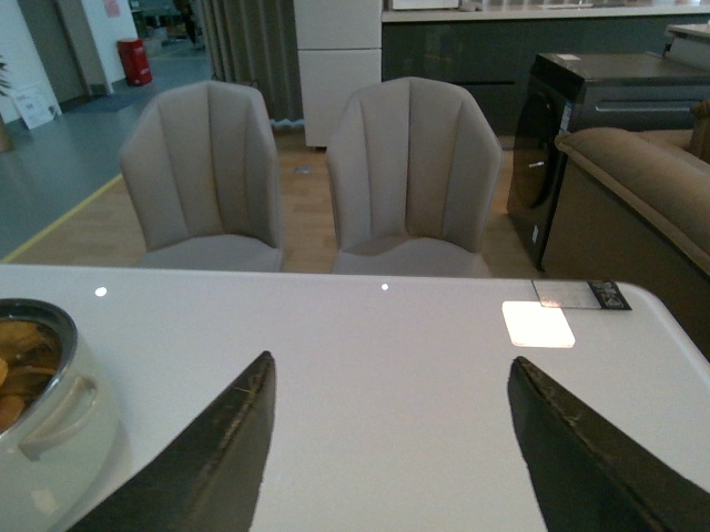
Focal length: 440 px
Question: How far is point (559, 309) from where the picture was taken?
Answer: 0.69 metres.

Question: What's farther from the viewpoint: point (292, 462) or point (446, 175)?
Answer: Point (446, 175).

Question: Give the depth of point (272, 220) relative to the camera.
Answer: 1.34 metres.

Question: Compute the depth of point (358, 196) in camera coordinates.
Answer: 1.28 metres.

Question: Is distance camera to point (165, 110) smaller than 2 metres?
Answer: Yes.

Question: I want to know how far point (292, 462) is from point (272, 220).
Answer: 0.95 metres.

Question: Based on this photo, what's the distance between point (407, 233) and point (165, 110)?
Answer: 0.78 metres.

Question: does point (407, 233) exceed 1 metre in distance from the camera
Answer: Yes.

